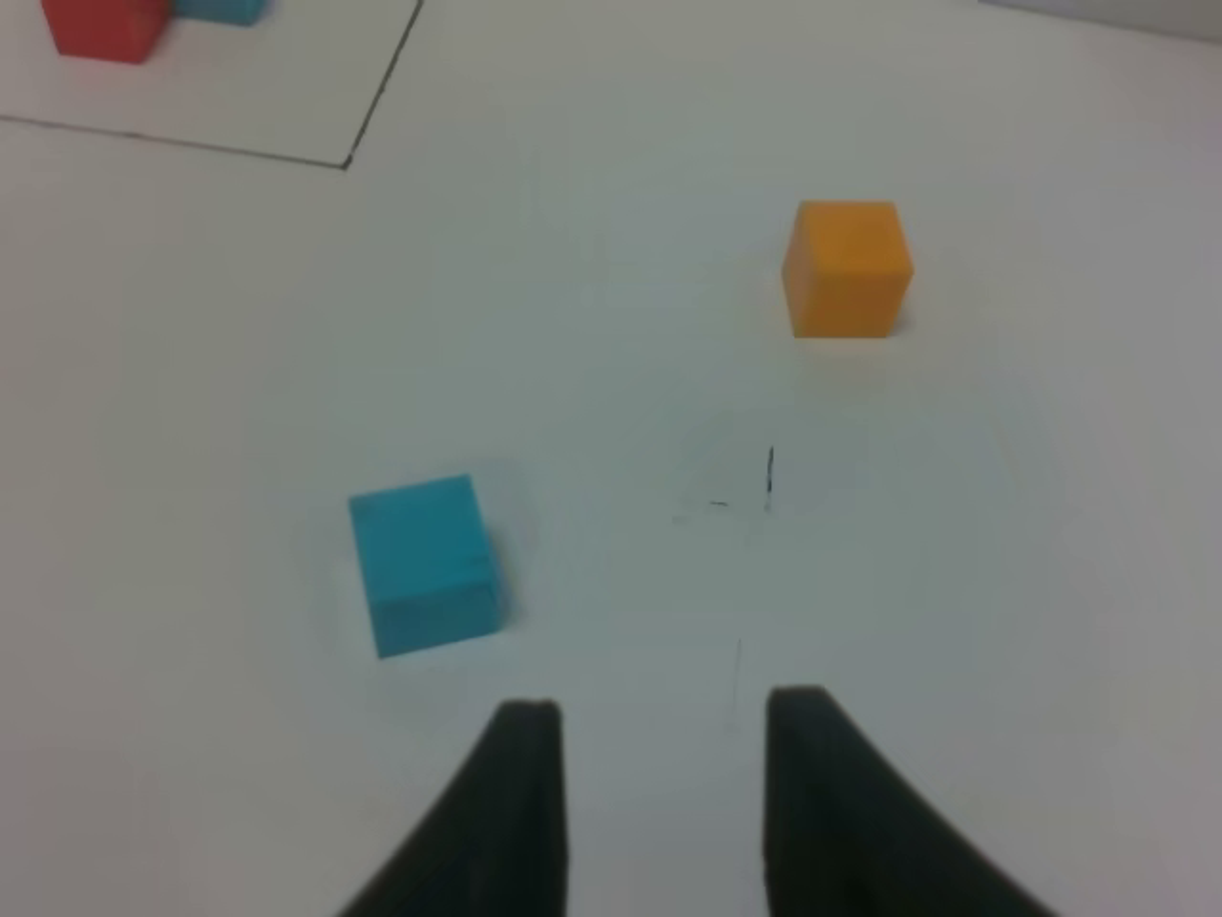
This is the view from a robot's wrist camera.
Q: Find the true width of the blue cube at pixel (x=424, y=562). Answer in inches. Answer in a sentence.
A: From the image, the width of the blue cube at pixel (x=424, y=562) is estimated at 1.6 inches.
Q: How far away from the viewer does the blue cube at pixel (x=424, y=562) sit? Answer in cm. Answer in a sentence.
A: The blue cube at pixel (x=424, y=562) appears at a camera distance of 36.0 centimeters.
